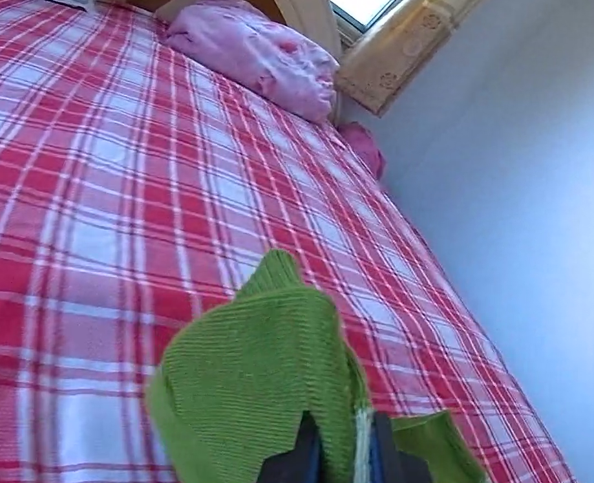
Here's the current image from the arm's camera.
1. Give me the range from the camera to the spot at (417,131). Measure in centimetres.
200.3 centimetres
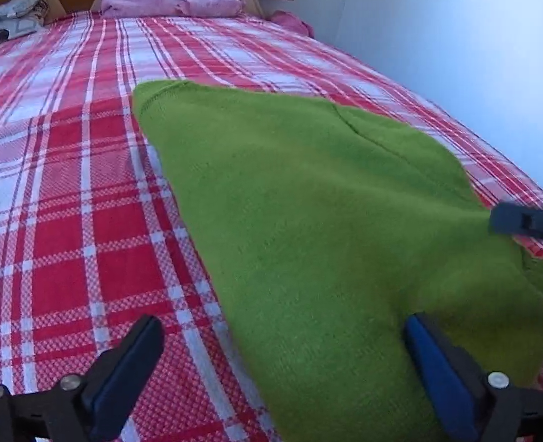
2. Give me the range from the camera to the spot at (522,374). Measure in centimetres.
9.9 centimetres
